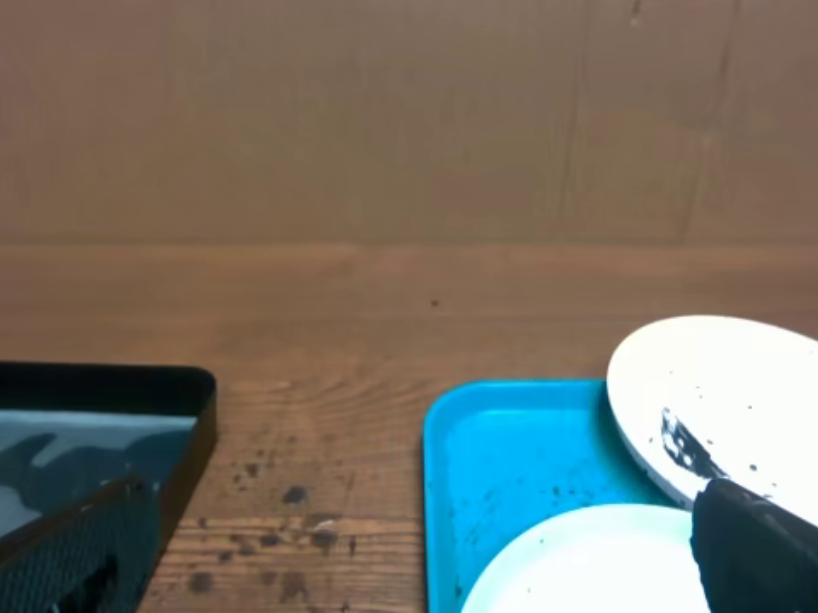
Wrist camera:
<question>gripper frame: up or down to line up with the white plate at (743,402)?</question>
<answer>down</answer>
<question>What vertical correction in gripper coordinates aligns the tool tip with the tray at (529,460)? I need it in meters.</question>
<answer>0.156m down</answer>
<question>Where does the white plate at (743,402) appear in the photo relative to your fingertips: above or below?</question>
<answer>above</answer>
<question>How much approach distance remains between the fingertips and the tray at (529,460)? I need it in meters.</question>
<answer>approximately 0.187m</answer>
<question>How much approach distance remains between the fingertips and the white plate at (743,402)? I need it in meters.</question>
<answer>approximately 0.227m</answer>
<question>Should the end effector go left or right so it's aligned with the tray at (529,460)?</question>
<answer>right</answer>
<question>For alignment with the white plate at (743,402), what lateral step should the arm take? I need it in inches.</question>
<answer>8.2in right</answer>
